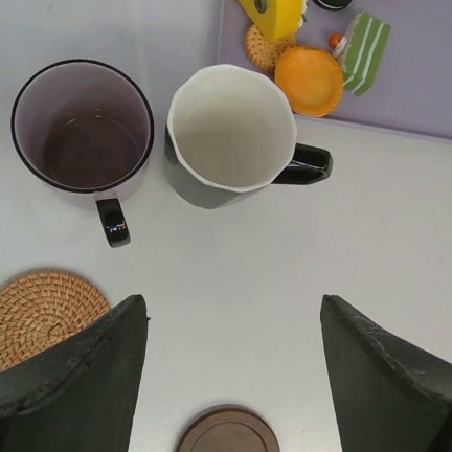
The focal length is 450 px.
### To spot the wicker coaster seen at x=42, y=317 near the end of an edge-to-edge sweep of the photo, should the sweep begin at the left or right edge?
Right.

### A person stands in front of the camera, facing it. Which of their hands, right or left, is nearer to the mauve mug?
Right.

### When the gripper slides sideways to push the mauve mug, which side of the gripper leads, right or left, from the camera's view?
Left.

